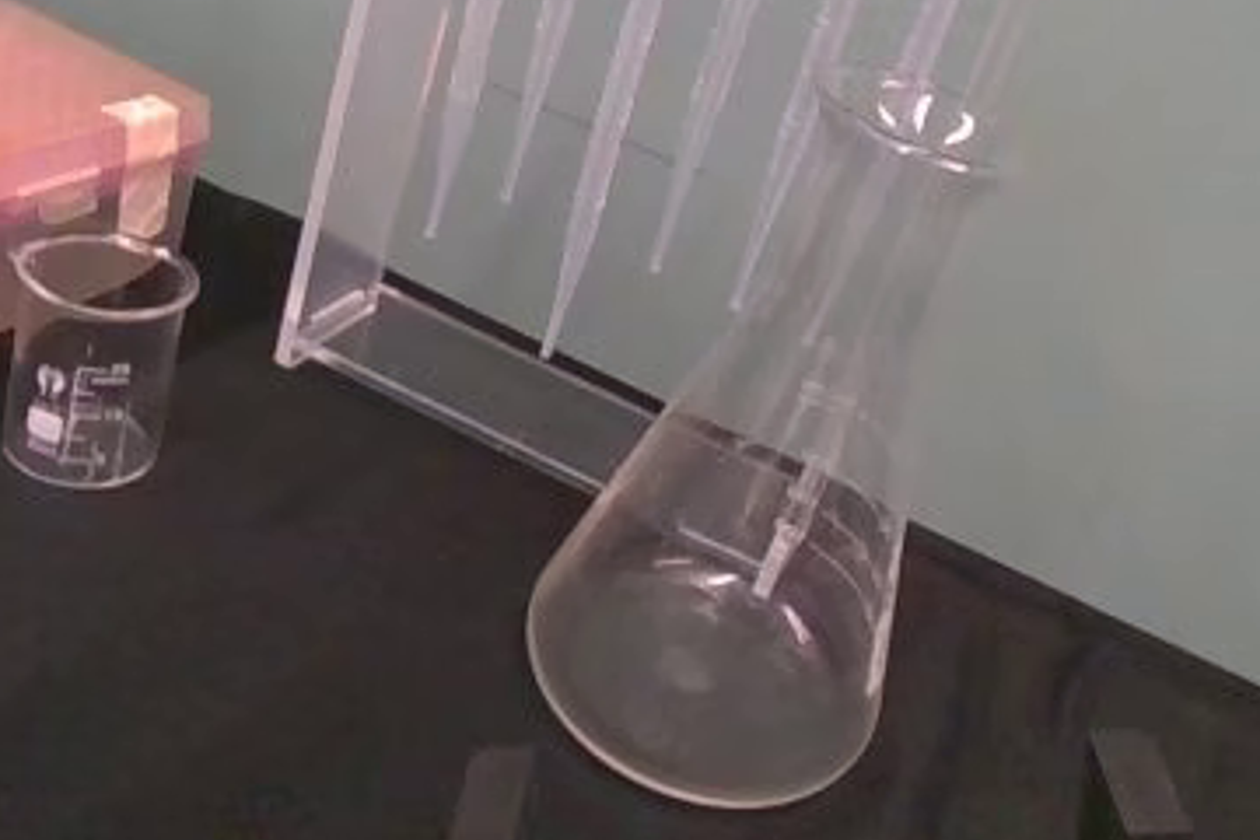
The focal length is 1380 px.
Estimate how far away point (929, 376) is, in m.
0.67
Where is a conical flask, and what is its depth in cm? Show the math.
Position in the image: (712, 610)
Edge pixels: (675, 794), (828, 79)
Span in pixels = √((828 − 675)² + (794 − 79)²) = 731 px
Actual span ≈ 15.6 cm
Depth = focal length × actual span / span in pixels = 1380 × 15.6 / 731 = 29.5 cm
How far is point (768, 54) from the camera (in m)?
0.65
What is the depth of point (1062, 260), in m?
0.63
